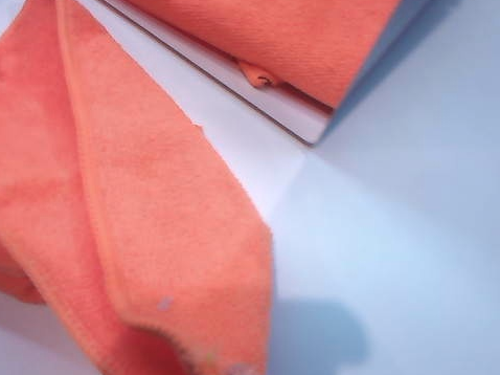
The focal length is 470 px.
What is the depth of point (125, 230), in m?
0.167
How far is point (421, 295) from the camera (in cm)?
24.1
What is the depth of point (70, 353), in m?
0.215
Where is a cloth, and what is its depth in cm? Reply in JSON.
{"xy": [76, 194], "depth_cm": 18.1}
